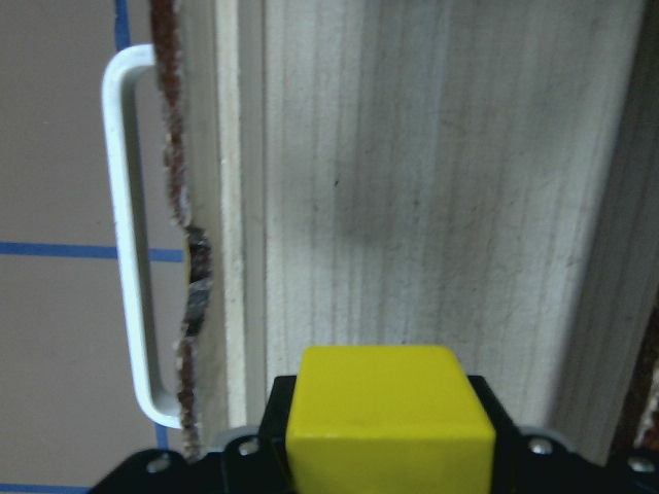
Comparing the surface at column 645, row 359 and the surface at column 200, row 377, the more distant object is the surface at column 200, row 377.
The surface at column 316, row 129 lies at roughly 8.2 in from the camera.
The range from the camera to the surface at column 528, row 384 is 9.7 in.
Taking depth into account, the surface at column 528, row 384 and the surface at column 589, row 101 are 5.5 in apart.
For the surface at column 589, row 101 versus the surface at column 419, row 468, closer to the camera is the surface at column 419, row 468.
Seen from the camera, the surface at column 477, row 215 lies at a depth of 8.6 in.
